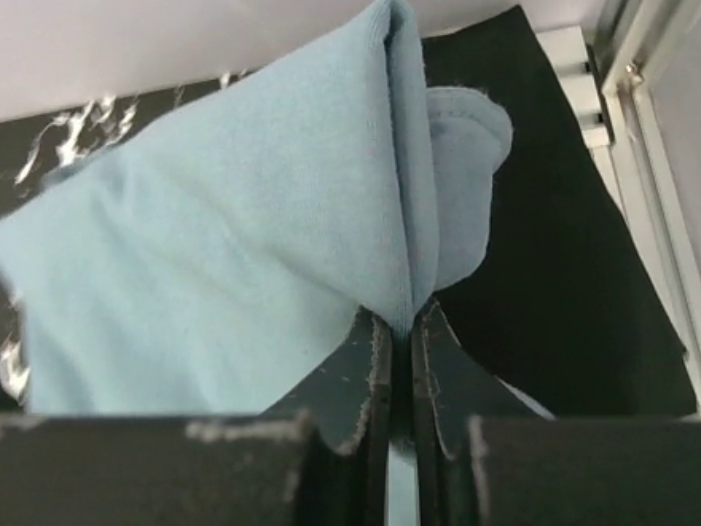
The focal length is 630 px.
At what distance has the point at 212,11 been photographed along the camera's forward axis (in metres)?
0.279

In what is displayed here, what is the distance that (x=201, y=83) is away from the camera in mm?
336

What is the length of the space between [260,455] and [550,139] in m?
0.281

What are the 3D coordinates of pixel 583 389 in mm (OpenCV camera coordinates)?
(102, 55, 267)

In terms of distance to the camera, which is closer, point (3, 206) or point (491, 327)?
point (491, 327)

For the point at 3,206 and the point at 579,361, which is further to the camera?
the point at 3,206

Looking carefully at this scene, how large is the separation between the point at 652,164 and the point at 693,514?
12.32 inches

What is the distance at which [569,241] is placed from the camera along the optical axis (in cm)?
27.9

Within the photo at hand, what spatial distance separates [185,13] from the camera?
0.279 meters

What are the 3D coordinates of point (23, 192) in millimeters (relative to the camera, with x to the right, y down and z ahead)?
(-172, -38, 343)

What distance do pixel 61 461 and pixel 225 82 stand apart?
32.0 centimetres

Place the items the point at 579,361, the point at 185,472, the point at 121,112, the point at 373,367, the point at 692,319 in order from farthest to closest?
the point at 121,112 > the point at 692,319 > the point at 579,361 > the point at 373,367 > the point at 185,472

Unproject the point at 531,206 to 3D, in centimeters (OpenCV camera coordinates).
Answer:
(8.4, -2.6, 28.4)

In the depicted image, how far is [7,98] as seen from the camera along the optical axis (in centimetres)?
33.4

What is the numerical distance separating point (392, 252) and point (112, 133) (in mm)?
269

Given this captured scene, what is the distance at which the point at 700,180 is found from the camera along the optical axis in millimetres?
273

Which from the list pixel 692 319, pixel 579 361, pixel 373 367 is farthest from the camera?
pixel 692 319

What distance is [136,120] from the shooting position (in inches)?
13.31

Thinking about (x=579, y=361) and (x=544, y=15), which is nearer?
(x=579, y=361)

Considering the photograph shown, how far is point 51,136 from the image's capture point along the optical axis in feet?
1.137

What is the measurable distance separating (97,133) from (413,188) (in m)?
0.271

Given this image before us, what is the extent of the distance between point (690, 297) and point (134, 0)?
291mm

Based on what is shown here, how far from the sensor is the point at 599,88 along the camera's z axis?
0.310 m
